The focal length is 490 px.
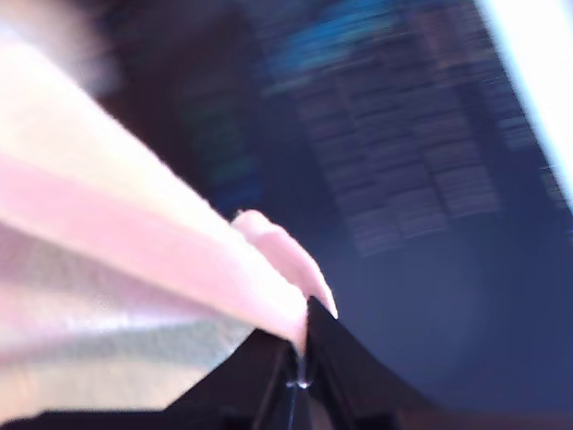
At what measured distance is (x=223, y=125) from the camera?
1.242 feet

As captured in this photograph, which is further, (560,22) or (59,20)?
(59,20)

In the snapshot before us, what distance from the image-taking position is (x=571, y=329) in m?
0.270

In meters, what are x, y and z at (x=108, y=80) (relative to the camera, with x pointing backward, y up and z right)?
(-0.441, 0.120, -0.159)

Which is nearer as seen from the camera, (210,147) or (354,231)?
(354,231)

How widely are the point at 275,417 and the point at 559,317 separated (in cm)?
23.7

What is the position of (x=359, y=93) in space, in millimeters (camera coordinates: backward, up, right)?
(-321, 80, 48)

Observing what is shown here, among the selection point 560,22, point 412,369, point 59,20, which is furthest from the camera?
point 59,20

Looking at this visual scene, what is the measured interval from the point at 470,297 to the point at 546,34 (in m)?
0.154

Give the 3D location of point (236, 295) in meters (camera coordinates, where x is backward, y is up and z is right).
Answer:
(-0.114, -0.019, -0.012)

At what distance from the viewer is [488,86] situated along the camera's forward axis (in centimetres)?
28.1

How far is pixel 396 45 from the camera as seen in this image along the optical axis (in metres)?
0.306

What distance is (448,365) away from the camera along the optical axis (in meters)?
0.306

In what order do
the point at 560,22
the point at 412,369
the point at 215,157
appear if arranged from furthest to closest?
1. the point at 215,157
2. the point at 412,369
3. the point at 560,22

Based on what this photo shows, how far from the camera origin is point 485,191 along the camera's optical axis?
28.7 cm

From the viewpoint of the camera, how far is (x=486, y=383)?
11.63 inches

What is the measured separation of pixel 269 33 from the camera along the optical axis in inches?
13.81

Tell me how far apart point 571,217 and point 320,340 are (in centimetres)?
22.1

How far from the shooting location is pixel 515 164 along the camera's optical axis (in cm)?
27.7

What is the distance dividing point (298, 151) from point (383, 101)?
69 millimetres

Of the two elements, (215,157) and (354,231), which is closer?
(354,231)

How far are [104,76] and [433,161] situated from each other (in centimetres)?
30.7

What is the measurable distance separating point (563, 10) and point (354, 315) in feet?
0.720
